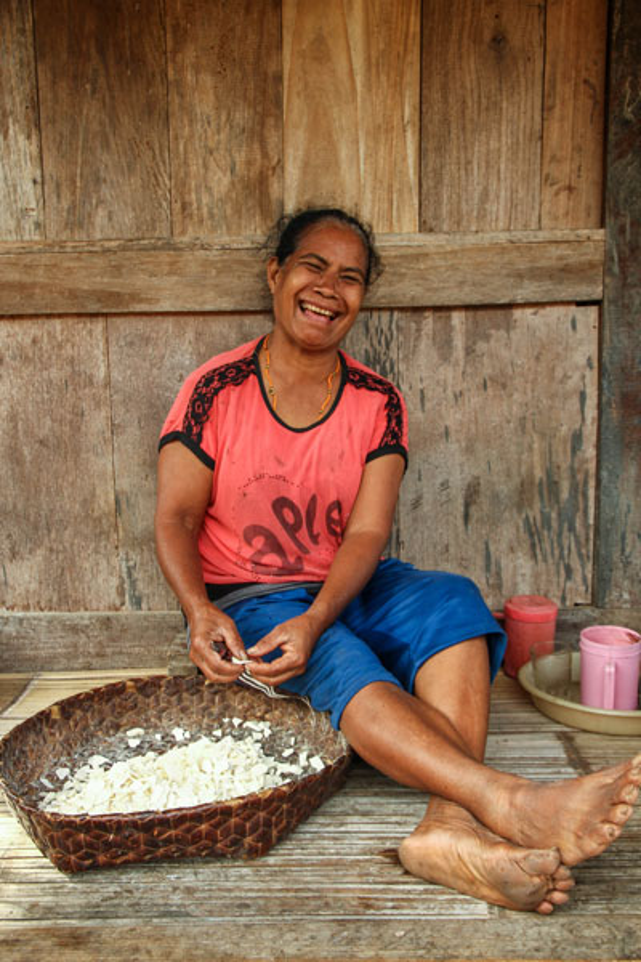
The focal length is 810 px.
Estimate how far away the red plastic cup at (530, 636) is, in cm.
265.0
